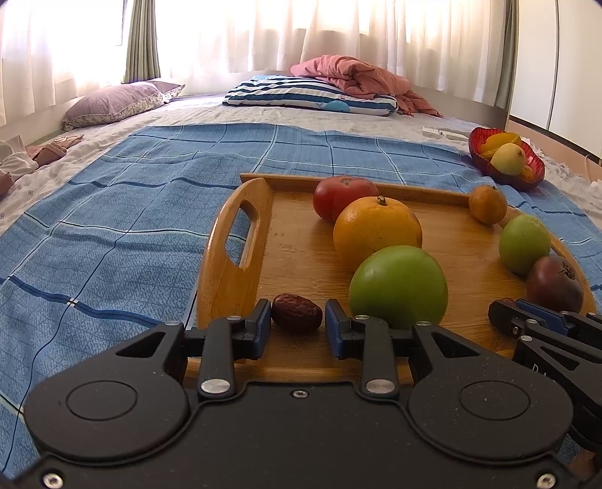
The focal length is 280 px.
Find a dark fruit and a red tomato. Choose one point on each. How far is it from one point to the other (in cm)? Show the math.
Dark fruit: at (293, 313), depth ≈ 15.4 cm
Red tomato: at (335, 192), depth ≈ 24.3 cm
Offset in the image plane ≈ 8.9 cm
Depth offset = 24.3 - 15.4 = 8.9 cm
Straight-line distance = sqrt(offset in the image plane^2 + depth offset^2) = sqrt(8.9^2 + 8.9^2) = 12.6 cm
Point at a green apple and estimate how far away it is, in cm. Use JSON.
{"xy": [400, 286], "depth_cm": 13.2}
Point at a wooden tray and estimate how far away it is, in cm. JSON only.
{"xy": [289, 250], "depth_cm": 23.3}
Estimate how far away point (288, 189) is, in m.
0.32
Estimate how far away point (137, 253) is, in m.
0.22
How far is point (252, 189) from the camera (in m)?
0.27
